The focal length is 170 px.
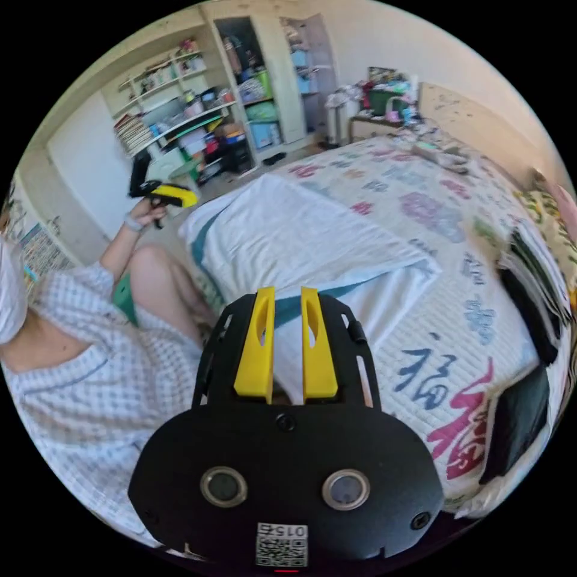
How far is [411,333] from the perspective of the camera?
8.03 inches

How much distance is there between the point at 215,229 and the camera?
0.378 m

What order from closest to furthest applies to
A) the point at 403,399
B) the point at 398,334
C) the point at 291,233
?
the point at 403,399 → the point at 398,334 → the point at 291,233

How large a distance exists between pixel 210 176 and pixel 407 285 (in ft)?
8.762

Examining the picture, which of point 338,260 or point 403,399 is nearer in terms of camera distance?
point 403,399

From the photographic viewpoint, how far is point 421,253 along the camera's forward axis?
25.4cm

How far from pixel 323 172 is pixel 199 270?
1.560 feet

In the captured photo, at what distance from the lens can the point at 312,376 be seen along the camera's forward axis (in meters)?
0.063

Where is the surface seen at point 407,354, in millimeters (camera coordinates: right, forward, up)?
(166, 190, -87)

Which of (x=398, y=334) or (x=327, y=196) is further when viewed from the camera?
(x=327, y=196)

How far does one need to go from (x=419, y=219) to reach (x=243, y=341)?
429mm

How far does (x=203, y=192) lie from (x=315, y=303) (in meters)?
2.273

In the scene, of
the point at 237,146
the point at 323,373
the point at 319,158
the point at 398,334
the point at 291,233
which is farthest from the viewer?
the point at 237,146

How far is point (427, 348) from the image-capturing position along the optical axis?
0.185 m

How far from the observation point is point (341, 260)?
0.269m

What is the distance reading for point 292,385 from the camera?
216 millimetres

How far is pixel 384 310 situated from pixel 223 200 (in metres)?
0.505

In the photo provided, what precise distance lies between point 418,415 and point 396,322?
138 mm

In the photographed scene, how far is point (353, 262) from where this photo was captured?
0.260 m

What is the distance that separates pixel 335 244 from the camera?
11.46 inches

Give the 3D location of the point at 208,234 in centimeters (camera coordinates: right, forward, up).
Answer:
(-19.6, 37.6, 13.9)

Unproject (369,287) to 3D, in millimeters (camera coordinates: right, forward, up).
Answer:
(127, 245, 6)

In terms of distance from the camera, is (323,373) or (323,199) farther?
(323,199)
